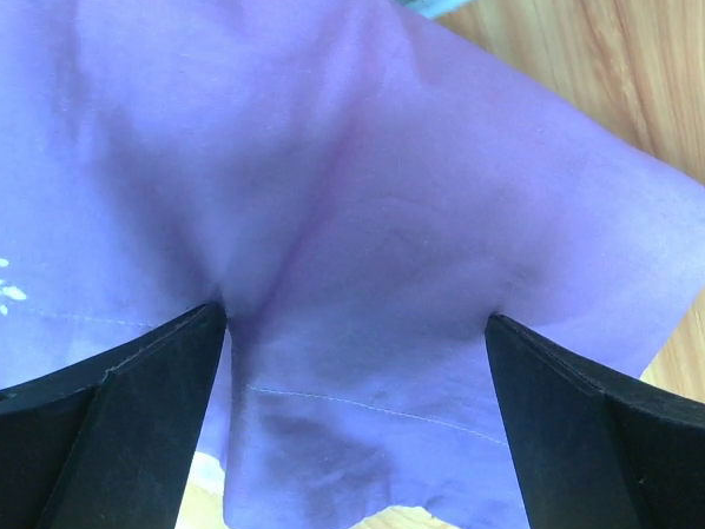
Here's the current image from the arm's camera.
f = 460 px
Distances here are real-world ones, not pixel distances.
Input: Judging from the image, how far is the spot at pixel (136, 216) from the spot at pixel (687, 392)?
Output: 23.4 centimeters
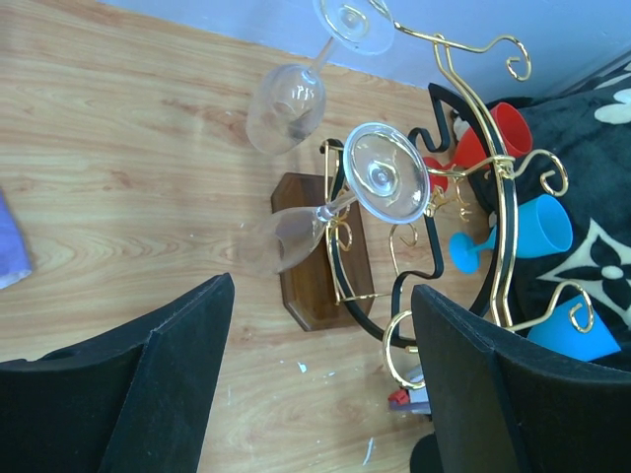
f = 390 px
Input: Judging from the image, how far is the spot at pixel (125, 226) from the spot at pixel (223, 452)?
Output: 26.2 centimeters
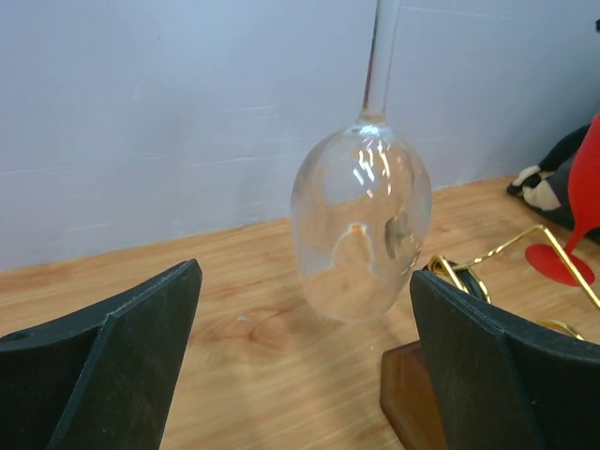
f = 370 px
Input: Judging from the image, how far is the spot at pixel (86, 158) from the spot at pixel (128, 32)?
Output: 11.1 centimeters
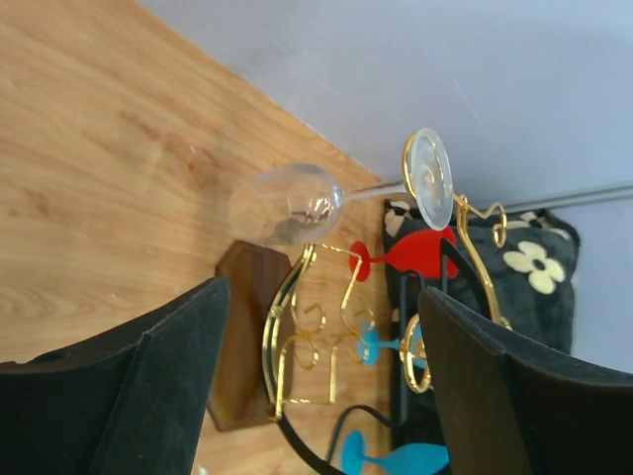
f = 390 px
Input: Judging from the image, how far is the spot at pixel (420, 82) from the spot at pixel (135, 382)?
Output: 53.0 centimeters
